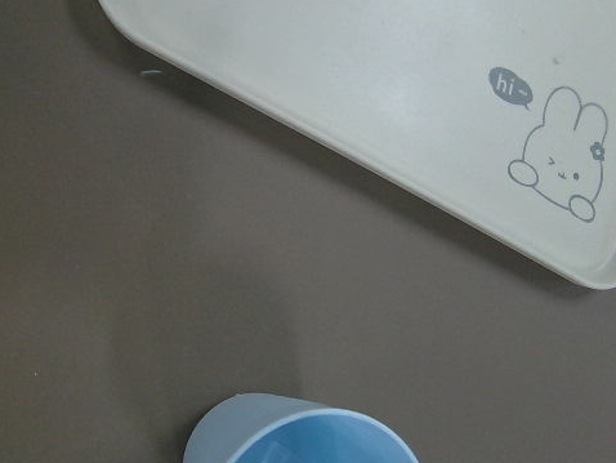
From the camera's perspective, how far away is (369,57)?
286mm

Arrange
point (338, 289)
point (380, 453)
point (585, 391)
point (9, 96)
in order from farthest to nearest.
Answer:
point (585, 391) > point (338, 289) > point (9, 96) > point (380, 453)

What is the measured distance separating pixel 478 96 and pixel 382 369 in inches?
5.68

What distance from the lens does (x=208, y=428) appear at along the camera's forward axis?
0.735 ft

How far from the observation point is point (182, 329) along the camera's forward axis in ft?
0.808

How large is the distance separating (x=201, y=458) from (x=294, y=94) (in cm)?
15.8

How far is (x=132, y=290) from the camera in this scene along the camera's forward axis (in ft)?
0.788

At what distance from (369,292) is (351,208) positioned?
1.56 inches

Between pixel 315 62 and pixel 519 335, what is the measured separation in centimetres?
16.9

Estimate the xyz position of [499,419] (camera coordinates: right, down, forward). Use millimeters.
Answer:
(95, 93, 300)

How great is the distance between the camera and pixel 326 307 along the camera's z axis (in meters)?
0.271

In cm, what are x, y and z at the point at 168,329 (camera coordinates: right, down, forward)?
(-5.8, 4.0, 24.4)

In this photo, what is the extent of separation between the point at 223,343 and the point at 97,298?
2.18 inches

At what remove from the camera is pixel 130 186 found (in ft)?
0.796

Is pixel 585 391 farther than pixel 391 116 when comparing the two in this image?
Yes

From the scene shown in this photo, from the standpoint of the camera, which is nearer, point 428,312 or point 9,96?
point 9,96

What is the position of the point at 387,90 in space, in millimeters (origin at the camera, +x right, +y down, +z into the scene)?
(37, -67, 288)

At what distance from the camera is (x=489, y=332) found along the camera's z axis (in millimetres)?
301

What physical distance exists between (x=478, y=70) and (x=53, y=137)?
0.674ft

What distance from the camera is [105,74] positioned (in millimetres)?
242

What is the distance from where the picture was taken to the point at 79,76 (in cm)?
23.8

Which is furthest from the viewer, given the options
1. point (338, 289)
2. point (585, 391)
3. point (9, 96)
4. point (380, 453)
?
point (585, 391)

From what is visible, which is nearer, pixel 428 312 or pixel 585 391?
pixel 428 312
